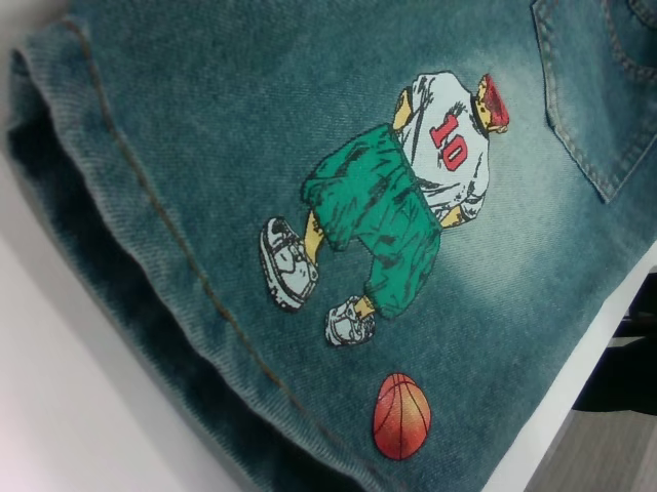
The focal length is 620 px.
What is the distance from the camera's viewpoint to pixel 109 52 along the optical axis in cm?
13.3

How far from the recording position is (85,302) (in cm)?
12.7

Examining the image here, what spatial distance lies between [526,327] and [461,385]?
2.08 inches

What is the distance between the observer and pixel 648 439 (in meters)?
1.474

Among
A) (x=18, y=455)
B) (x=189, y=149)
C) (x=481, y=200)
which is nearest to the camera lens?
(x=18, y=455)

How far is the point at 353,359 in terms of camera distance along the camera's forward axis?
0.588 feet

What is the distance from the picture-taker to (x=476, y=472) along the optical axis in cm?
21.5

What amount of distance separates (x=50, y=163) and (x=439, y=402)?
0.461 feet

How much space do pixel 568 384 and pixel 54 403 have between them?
0.237m

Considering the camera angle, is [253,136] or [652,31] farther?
[652,31]

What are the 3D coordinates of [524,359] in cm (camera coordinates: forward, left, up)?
(24.9, -8.0, -4.3)

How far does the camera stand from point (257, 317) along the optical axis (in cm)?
15.6

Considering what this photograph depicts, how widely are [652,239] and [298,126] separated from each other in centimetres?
29.2

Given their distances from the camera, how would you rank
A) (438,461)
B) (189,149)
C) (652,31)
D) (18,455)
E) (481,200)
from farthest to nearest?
(652,31) → (481,200) → (438,461) → (189,149) → (18,455)

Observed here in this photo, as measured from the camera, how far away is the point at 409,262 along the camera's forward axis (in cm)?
20.4

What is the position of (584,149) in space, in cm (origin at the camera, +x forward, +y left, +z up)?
(32.2, -13.4, 5.2)

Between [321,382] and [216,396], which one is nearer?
[216,396]

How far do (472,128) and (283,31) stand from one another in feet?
0.333

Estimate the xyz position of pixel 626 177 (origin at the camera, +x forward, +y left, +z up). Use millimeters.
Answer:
(361, -174, 42)

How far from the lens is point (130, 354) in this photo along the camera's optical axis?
0.133m

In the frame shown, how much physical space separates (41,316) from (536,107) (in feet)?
0.790

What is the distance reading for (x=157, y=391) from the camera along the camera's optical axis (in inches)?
5.37

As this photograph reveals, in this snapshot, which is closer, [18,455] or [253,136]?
[18,455]
